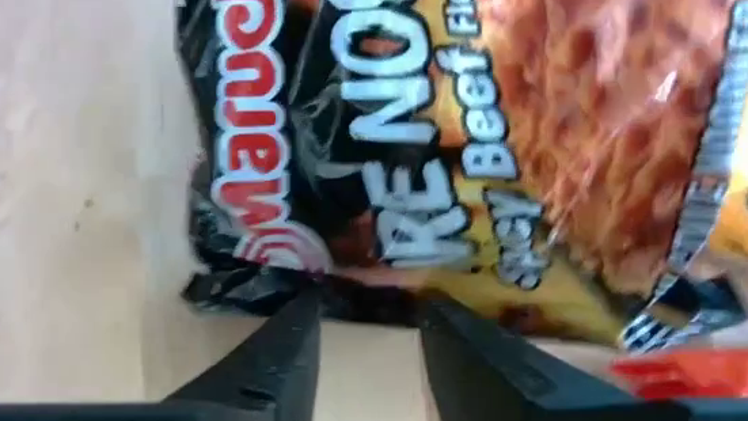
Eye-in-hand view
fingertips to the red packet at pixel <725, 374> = 8.6 cm
